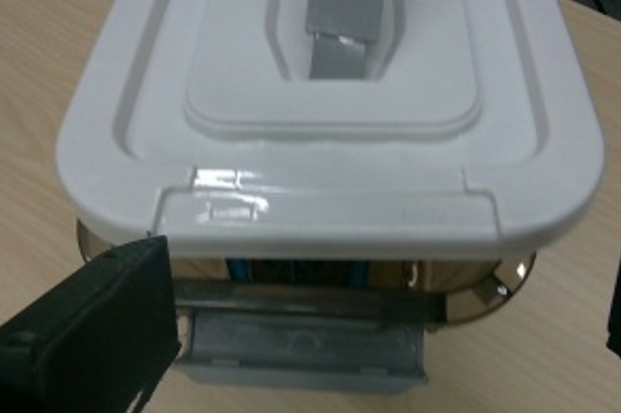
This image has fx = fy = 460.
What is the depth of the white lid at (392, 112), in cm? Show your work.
Physical size ≈ 19.6 cm
Opposite edges: (71, 112), (592, 112)
Size in the image = 592 - 71 = 521 px
Depth = focal length * physical size / size in the image = 460 * 19.6 / 521 = 17.3 cm
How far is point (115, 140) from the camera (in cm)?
16.7
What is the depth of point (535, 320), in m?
0.279
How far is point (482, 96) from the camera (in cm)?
18.4
